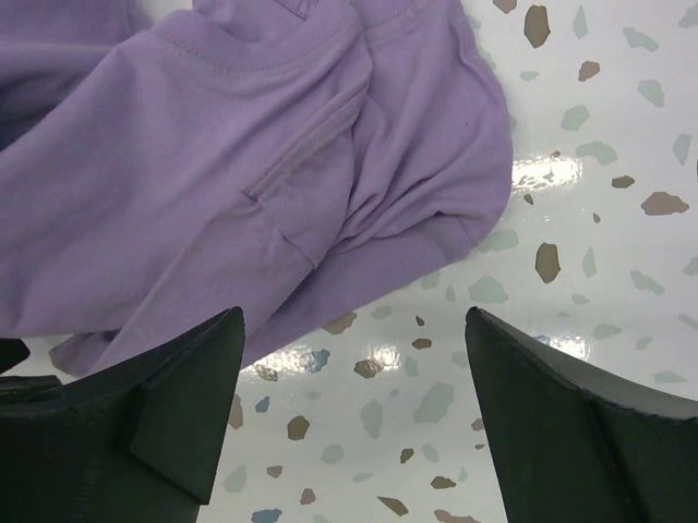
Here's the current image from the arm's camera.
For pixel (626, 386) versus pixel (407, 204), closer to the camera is pixel (626, 386).
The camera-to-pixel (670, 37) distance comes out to 20 cm.
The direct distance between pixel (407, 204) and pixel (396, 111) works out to 5 cm.
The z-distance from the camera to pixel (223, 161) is 20 cm.
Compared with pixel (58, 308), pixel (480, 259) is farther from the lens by 4 cm.
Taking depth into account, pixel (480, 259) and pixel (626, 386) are 15 cm apart.
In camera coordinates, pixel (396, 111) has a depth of 22 cm.
